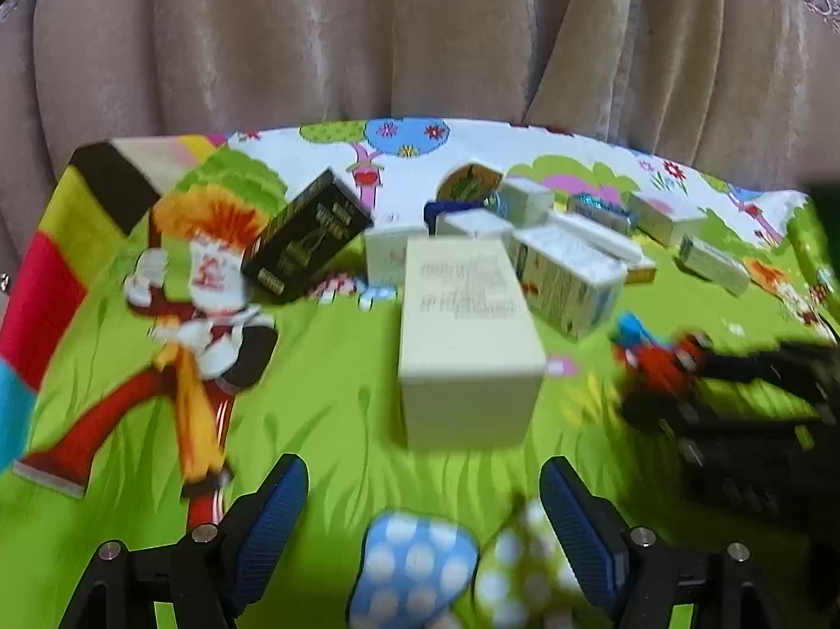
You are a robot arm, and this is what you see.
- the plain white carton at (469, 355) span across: 49 millimetres.
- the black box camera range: 199 millimetres.
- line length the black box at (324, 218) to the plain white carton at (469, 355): 133 millimetres.
